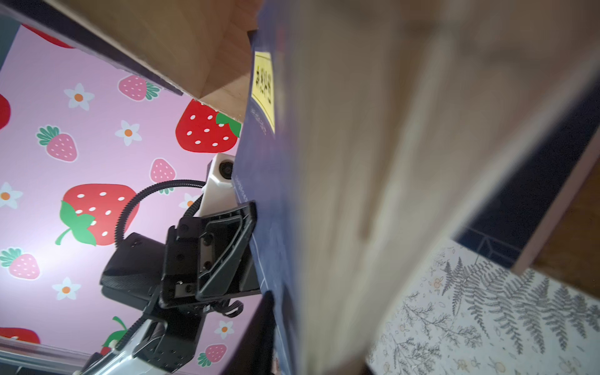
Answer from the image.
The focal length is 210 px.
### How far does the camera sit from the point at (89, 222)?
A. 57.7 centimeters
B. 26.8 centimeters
A

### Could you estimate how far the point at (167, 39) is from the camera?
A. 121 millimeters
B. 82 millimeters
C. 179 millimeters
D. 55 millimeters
A

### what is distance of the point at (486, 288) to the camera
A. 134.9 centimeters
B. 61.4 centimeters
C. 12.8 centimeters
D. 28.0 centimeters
D

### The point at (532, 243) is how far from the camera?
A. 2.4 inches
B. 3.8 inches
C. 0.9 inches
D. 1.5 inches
B

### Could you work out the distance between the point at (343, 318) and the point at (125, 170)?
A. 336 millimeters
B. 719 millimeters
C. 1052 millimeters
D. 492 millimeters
B

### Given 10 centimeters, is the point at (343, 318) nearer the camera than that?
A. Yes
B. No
A

